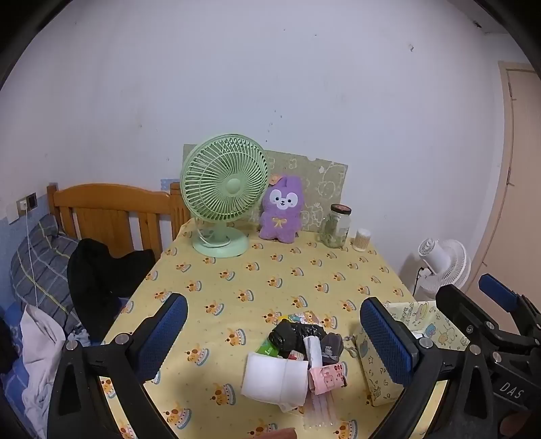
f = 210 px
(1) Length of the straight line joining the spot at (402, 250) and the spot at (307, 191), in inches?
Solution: 21.8 inches
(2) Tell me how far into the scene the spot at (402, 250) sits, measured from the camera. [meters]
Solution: 0.852 meters.
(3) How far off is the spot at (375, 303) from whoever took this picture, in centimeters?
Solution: Roughly 9.4 centimeters.
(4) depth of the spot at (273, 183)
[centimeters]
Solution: Approximately 67.8 centimeters.
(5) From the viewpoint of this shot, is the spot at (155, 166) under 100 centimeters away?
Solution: Yes.
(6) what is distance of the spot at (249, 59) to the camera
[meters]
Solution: 0.519 meters, roughly.
